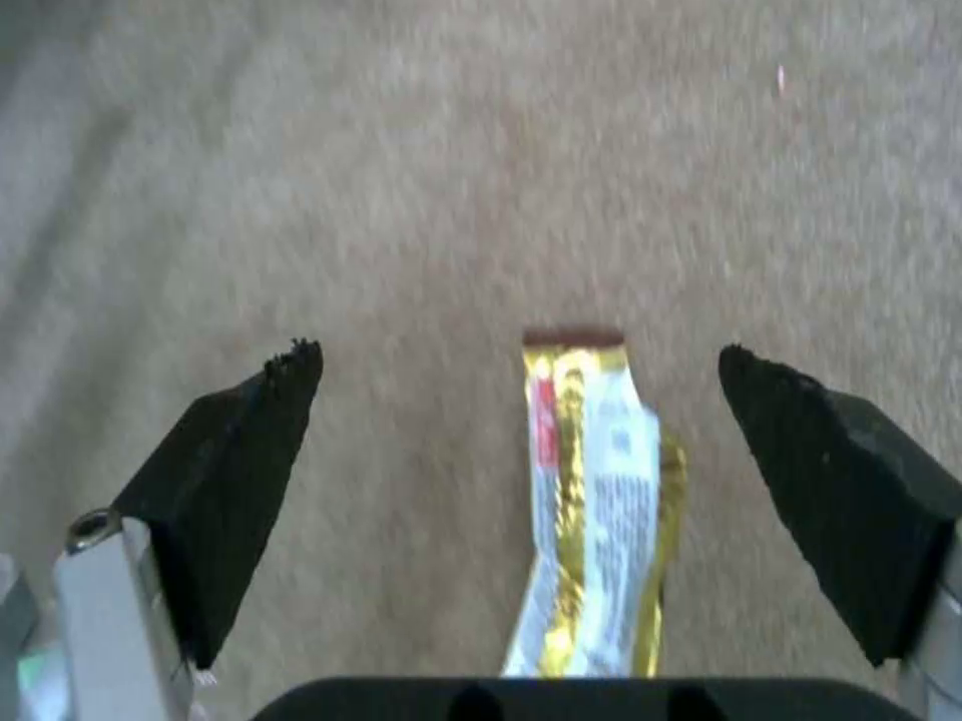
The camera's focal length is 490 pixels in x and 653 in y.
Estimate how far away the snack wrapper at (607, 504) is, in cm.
24.3
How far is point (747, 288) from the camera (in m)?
0.268
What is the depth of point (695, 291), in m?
0.275
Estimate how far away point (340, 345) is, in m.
0.326
